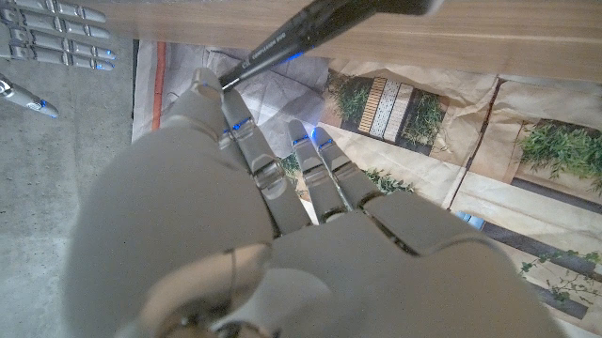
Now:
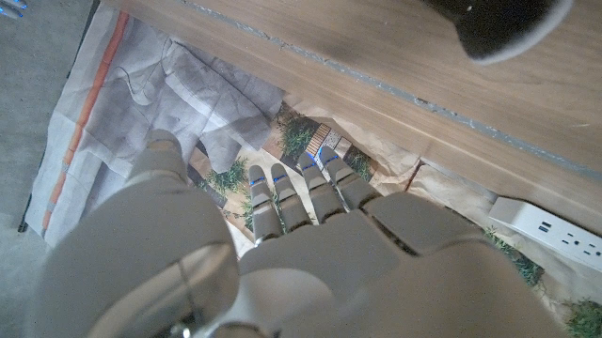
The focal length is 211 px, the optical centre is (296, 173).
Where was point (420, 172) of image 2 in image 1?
[502, 91]
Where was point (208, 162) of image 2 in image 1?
[270, 152]
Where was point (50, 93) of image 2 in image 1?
[124, 135]
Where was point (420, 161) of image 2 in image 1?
[500, 80]
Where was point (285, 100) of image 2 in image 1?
[331, 67]
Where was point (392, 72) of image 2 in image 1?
out of view
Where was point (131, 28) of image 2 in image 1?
[170, 54]
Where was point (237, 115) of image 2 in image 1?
[285, 99]
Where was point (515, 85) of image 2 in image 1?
out of view
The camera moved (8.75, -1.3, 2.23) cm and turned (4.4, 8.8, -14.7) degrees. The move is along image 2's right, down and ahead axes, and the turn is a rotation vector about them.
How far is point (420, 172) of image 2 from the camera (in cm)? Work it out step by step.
Match in image 1: (502, 91)
Lens distortion: small, but non-square pixels can throw off triangulation
Depth by eye ≈ 46.0 cm
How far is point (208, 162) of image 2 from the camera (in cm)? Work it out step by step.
Match in image 1: (270, 152)
Lens distortion: small
Without the rotation = (270, 152) rotated by (-4.4, -8.8, 14.7) degrees = (241, 158)
Shift in x = 241 − 208 = 33 px
Pixels from centre = 241 − 296 = -55 px
Depth = (focal length × move right − pixels from centre × move ahead) / shift = (211 × 8.75 − (-55) × 2.23) / 33 = (1846.25 − (-122.65)) / 33 = 1968.9 / 33 = 59.7 cm
